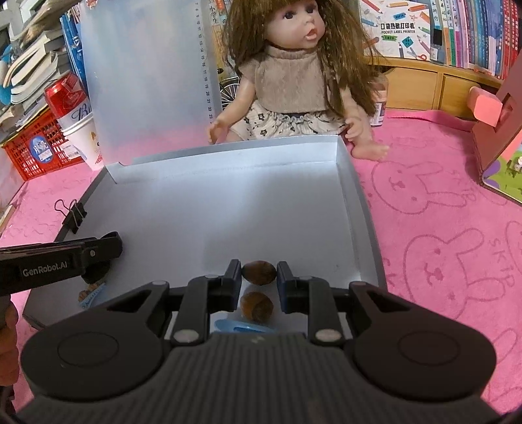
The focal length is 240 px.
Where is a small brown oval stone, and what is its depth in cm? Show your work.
Location: (260, 273)
Edge pixels: (259, 260), (259, 285)
Size in the image = 285 - 260 = 25 px
Actual size: about 1.6 cm
Depth = focal length * actual size / size in the image = 240 * 1.6 / 25 = 15.4 cm
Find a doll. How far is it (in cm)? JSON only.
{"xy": [298, 56], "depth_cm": 22.3}
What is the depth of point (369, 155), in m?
0.241
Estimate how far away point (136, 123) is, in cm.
30.8
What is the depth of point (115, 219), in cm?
24.1
